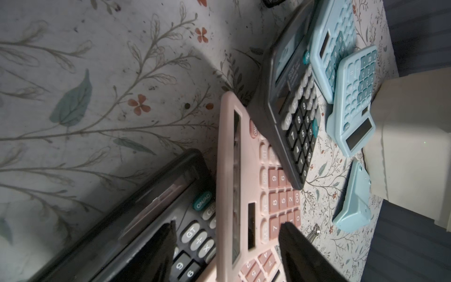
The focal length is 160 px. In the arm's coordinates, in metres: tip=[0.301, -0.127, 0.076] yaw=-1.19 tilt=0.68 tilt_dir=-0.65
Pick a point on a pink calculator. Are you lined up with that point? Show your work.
Pink calculator: pixel (244, 190)
Spot straight below the gripper: (224, 229)
Gap right in the image ≈ 0.026 m
Gap up in the image ≈ 0.012 m
Image right, in the arm's axes = (cos(yaw), sin(yaw)) = (cos(-1.19), sin(-1.19)) = (0.372, -0.928)
Image up, in the arm's axes = (-sin(yaw), cos(yaw)) = (0.928, 0.372)
Move = gap right × image right + gap up × image up = 0.026 × (0.372, -0.928) + 0.012 × (0.928, 0.372) = (0.021, -0.020) m
Goal = tip + move = (0.301, -0.127) + (0.021, -0.020) = (0.322, -0.147) m
Distance to move = √(0.021² + (-0.020)²) = 0.029 m
Lined up (within 0.02 m)? 0.029 ≥ 0.02, so no
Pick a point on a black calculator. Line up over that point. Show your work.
Black calculator: pixel (192, 244)
Spot straight below the gripper: (224, 229)
Gap right in the image ≈ -0.003 m
Gap up in the image ≈ -0.035 m
Image right, in the arm's axes = (cos(yaw), sin(yaw)) = (cos(-1.19), sin(-1.19)) = (0.372, -0.928)
Image up, in the arm's axes = (-sin(yaw), cos(yaw)) = (0.928, 0.372)
Move = gap right × image right + gap up × image up = -0.003 × (0.372, -0.928) + (-0.035) × (0.928, 0.372) = (-0.034, -0.010) m
Goal = tip + move = (0.301, -0.127) + (-0.034, -0.010) = (0.267, -0.137) m
Distance to move = √((-0.034)² + (-0.010)²) = 0.035 m
Lined up before moving (within 0.02 m)? 0.035 ≥ 0.02, so no
